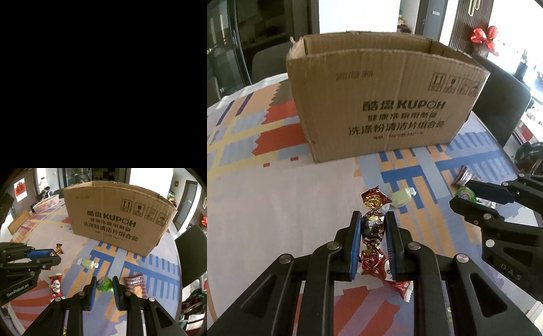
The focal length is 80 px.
(1) Which is further into the scene, the pink basket at (46,203) or the red packet at (56,287)?
Solution: the pink basket
(2) What depth does the camera see the brown packet at (136,286) at?
Solution: about 14.6 centimetres
(3) does the green lollipop at (105,284) sit closer to the lens than the pale green candy at (88,264) does
Yes or no?
Solution: yes
(4) What's farther from the viewpoint: the point at (82,212) or the point at (51,231)?
Solution: the point at (51,231)
(5) How far does the camera sit from the point at (42,291)?
Solution: about 13.6 centimetres
(6) When you look at this picture and think about how far things are from the camera, which would you say is nearer, the point at (138,295) or the point at (123,309)?
Solution: the point at (123,309)
(7) Estimate the camera's range to the point at (123,197).
Solution: about 9.6 centimetres
(8) depth of the point at (121,230)
Solution: about 15.6 centimetres
